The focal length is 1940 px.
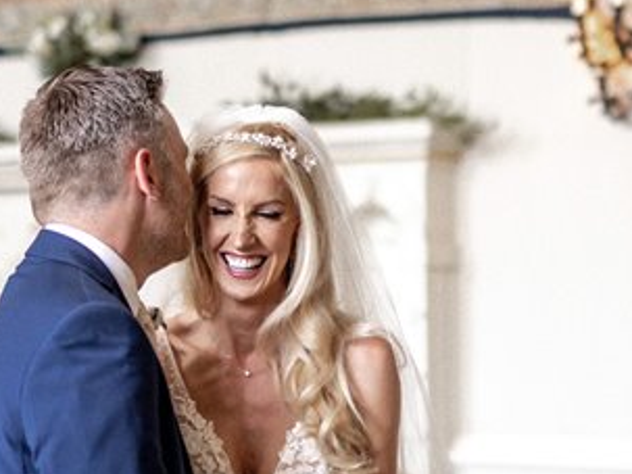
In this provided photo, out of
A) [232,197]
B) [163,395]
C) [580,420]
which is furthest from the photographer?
[580,420]

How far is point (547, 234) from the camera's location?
6768 millimetres

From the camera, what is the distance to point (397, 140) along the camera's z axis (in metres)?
6.71

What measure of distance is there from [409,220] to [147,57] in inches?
58.0

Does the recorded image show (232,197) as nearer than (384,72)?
Yes

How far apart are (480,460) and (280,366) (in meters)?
3.89

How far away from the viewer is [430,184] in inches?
266

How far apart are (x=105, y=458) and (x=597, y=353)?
4504 mm

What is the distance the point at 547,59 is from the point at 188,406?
4166mm

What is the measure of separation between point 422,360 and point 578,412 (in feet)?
1.85

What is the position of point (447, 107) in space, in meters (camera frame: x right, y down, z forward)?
(0.46, -0.45, 6.90)

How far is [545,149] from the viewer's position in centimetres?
679

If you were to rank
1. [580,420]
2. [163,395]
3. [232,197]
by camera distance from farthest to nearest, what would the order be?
[580,420], [232,197], [163,395]

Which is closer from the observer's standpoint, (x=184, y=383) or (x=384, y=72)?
(x=184, y=383)

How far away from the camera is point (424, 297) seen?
6.70 metres

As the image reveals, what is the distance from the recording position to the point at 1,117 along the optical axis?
25.9 ft

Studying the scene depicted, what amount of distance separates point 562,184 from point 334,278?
149 inches

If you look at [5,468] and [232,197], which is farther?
[232,197]

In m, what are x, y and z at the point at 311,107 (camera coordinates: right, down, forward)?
(-0.02, -0.46, 6.93)

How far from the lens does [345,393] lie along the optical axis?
2.90m

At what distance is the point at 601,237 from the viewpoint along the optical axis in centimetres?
668

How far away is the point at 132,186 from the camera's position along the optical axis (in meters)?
2.57

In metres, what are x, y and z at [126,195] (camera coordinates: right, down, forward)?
(-0.25, -0.06, 2.57)
